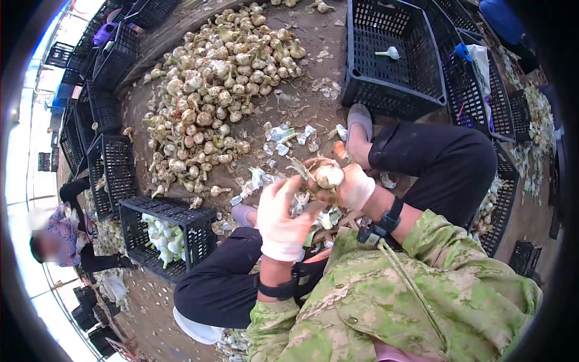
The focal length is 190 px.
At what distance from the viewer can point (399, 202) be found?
0.29 meters

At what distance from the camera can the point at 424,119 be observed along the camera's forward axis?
516mm

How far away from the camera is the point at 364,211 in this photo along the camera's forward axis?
0.31 metres

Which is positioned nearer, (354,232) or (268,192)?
(268,192)

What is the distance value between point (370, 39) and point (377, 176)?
57.4 centimetres

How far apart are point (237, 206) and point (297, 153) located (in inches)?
12.06

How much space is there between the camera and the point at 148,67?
0.79 m

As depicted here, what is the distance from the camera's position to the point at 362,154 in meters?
0.50

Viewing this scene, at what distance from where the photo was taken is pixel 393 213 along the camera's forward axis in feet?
0.92

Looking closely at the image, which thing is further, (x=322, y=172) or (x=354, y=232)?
(x=354, y=232)

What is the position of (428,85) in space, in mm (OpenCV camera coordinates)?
(456, -311, 402)

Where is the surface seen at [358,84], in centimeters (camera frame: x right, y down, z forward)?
(19.1, -25.9, 41.9)

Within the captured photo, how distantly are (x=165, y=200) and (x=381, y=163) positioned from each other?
89.9 cm

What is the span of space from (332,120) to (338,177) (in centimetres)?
40.5

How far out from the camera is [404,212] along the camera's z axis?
27.5 cm

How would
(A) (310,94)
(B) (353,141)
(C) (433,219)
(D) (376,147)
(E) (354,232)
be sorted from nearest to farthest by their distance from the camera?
(C) (433,219) → (E) (354,232) → (D) (376,147) → (B) (353,141) → (A) (310,94)

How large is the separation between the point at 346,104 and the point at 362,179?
1.218 feet

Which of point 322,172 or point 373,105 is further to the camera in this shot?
point 373,105

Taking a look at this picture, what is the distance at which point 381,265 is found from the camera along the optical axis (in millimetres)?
238

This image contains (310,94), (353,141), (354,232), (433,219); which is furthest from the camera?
(310,94)

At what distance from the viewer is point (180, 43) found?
2.306 ft

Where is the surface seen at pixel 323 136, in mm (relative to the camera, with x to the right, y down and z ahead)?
(128, -160, 635)

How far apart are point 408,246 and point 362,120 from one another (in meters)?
0.41
